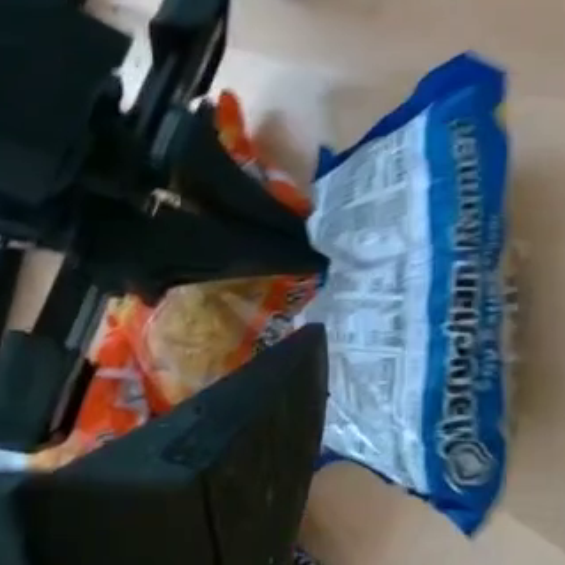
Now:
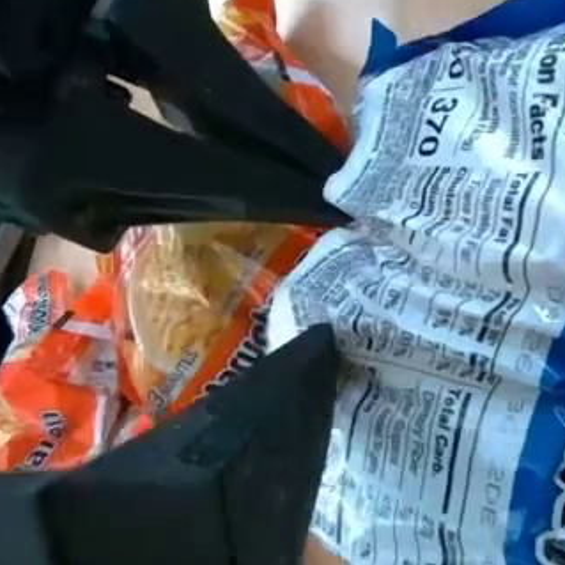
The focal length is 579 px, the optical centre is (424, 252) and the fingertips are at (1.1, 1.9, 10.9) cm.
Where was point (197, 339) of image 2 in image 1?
[216, 361]
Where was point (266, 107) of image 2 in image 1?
[257, 198]
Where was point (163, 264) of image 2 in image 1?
[187, 312]
